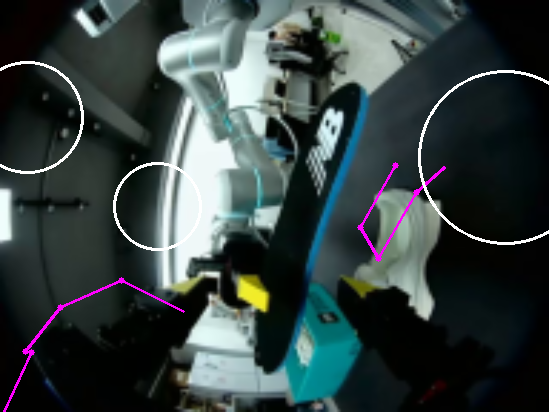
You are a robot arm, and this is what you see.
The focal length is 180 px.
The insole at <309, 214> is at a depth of 0.104m.
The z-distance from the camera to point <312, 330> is 0.371m.
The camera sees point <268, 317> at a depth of 0.142m.
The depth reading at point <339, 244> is 0.580m.
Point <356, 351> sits 0.330m from the camera.
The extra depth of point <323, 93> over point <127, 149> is 0.576m.
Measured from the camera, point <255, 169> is 0.407m away.
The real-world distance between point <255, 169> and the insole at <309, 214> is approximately 0.324m.
